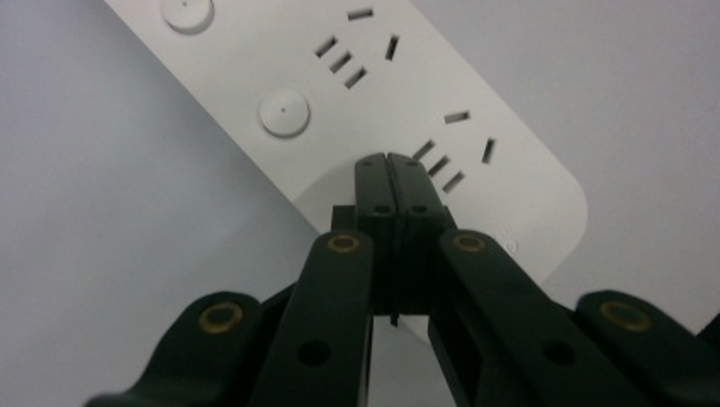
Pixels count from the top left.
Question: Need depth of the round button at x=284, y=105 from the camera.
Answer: Maybe 11 centimeters.

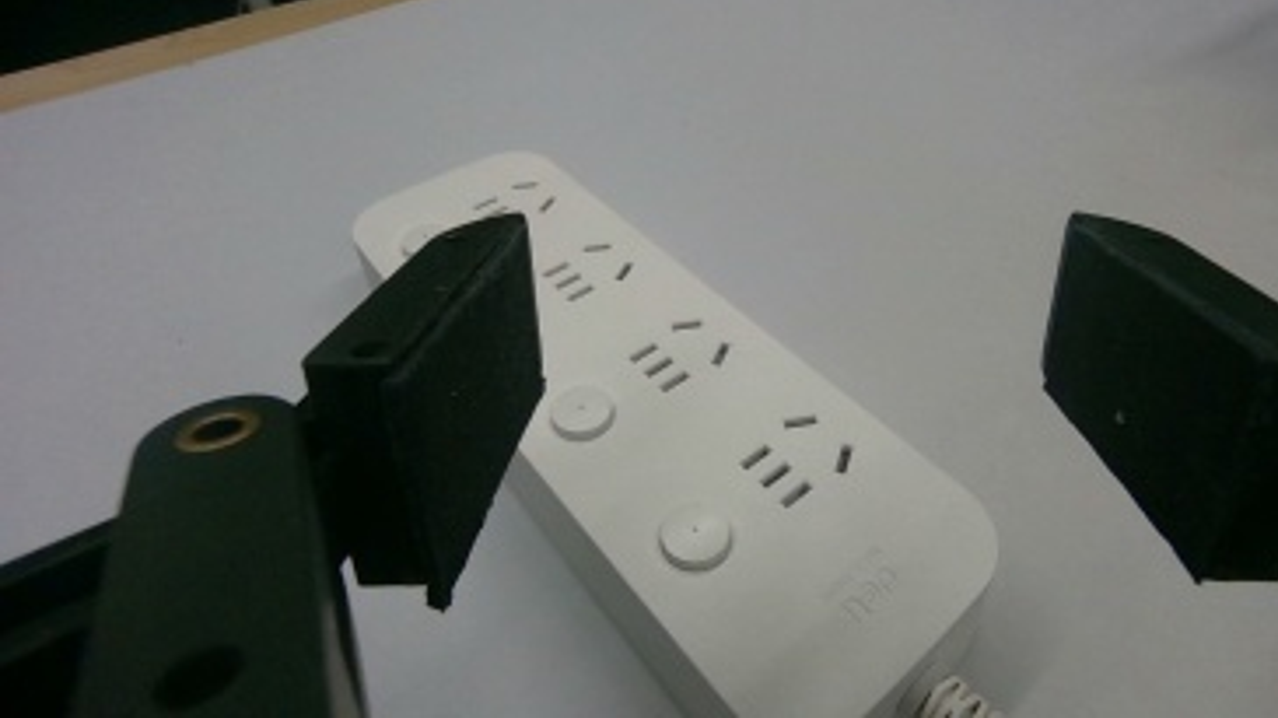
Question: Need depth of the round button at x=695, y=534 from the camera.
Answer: Maybe 15 centimeters.

